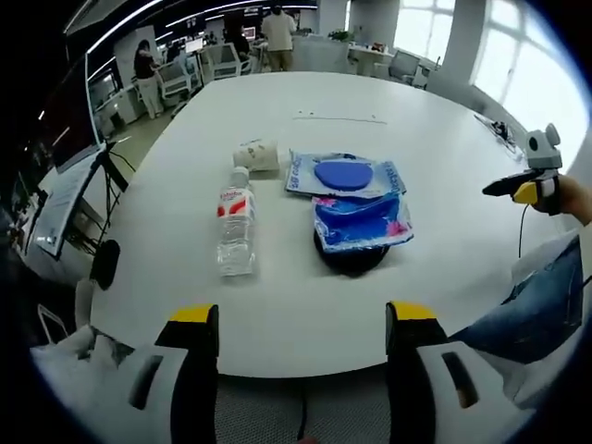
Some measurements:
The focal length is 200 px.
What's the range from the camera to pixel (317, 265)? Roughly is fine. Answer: Its depth is about 27 centimeters.
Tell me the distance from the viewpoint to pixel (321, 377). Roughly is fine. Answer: That's 18 centimeters.
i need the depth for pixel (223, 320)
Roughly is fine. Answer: I'd say 22 centimeters.
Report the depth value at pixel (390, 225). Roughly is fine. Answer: I'd estimate 26 centimeters.
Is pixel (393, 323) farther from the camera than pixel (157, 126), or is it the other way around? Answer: Pixel (157, 126) is deeper.
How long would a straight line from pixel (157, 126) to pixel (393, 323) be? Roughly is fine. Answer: Roughly 337 centimeters.
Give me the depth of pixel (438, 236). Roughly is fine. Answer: I'd estimate 30 centimeters.
